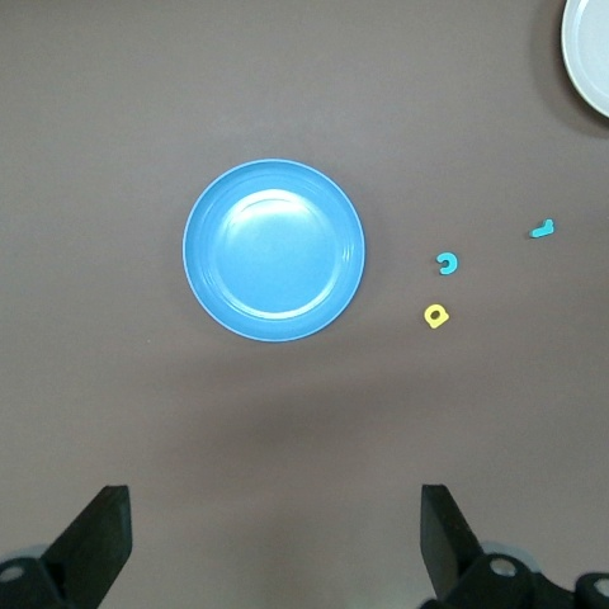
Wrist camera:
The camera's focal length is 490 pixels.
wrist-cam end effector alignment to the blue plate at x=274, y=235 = left: 1.1 in, up: 4.4 in
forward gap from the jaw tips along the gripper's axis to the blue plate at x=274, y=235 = 15.6 in
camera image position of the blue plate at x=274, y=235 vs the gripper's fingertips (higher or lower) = higher
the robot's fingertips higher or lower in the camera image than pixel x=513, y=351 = lower
